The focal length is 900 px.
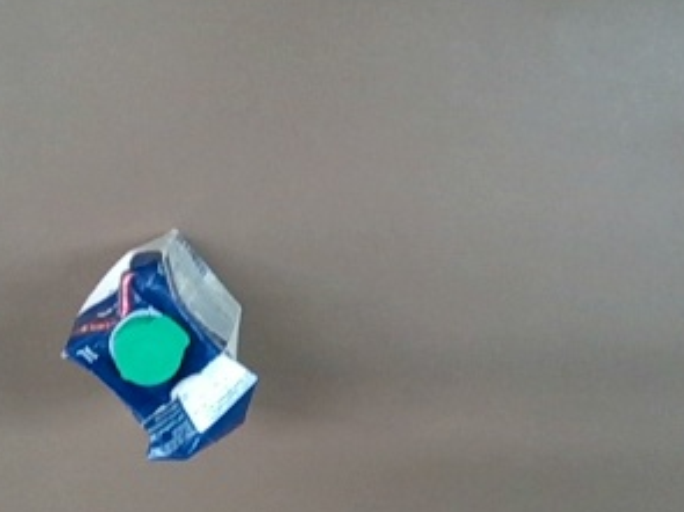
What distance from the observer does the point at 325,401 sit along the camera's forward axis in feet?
2.003

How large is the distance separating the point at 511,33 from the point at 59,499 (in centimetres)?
43.1

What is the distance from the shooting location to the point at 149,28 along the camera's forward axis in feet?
1.849

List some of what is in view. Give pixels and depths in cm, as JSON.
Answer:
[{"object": "milk", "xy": [158, 350], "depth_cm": 39.3}]

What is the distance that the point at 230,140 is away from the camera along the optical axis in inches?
22.84

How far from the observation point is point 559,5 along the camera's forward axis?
606 mm

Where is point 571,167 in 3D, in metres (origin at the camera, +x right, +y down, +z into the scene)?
(0.150, -0.057, 0.620)

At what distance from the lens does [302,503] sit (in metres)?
0.616

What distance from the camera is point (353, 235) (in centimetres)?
60.1

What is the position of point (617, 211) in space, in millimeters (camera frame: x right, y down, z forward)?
(182, -28, 629)

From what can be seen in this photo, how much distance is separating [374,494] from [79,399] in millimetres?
213

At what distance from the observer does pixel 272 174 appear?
0.587 m

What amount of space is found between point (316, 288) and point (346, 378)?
0.216ft

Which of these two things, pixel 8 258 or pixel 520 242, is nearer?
pixel 8 258

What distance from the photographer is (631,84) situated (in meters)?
0.620

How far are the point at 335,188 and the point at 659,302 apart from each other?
0.781 ft

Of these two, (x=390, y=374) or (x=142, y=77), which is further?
(x=390, y=374)
